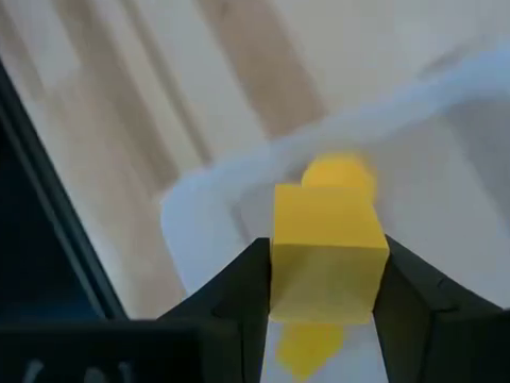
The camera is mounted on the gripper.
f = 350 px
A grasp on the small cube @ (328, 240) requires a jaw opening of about 2.9 cm.
